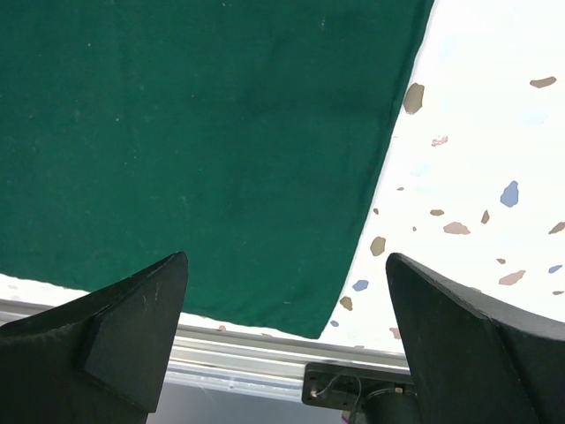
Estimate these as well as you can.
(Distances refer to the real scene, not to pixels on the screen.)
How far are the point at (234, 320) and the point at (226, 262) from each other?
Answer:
Close to 2.8 inches.
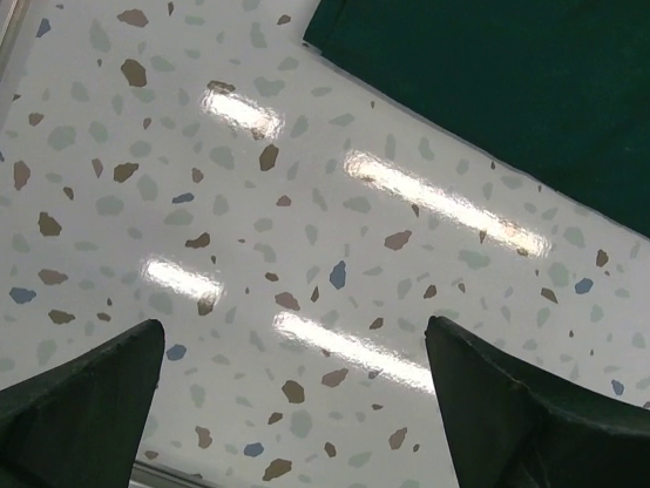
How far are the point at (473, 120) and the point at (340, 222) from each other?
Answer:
Close to 5.0 inches.
